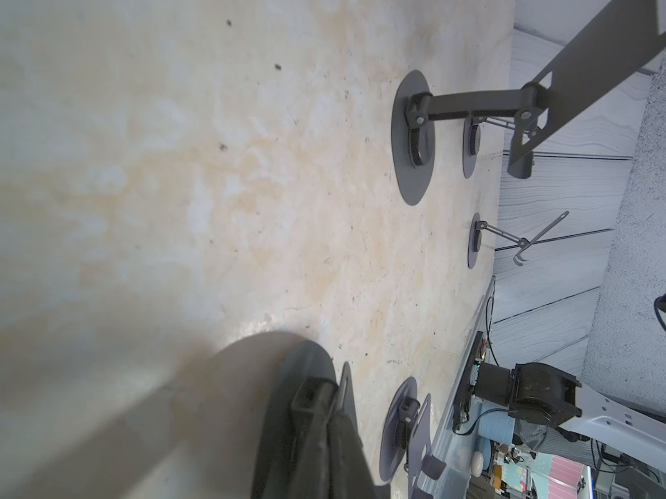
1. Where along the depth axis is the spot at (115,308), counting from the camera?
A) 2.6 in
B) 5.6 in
A)
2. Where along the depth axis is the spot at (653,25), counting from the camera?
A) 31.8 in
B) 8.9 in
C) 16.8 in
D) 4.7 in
D)
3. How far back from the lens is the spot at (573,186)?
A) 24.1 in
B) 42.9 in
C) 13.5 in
A)
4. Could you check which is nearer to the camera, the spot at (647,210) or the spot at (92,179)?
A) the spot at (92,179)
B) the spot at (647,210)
A)
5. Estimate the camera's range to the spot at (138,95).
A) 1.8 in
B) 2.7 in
B)
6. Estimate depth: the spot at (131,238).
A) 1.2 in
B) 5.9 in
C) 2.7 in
C)
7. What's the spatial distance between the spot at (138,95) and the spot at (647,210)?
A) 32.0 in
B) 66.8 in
A)
